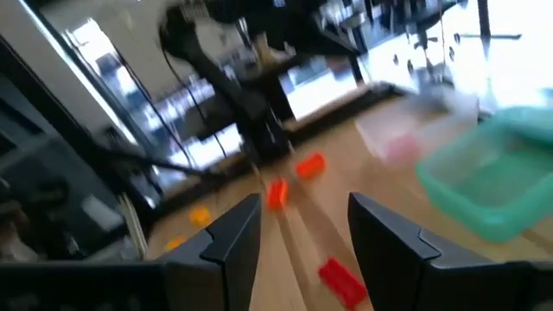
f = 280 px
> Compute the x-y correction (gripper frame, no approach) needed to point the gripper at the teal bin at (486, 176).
Right: 29.3 centimetres, then down: 11.7 centimetres.
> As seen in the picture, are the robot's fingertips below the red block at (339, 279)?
No.
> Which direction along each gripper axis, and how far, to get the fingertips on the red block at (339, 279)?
Right: 6.2 centimetres, then down: 21.5 centimetres, then forward: 18.2 centimetres.
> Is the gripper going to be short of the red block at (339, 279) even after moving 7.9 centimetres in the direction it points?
Yes.
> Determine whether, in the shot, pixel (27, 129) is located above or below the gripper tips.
Above.
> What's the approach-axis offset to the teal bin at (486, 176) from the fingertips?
28.1 centimetres.
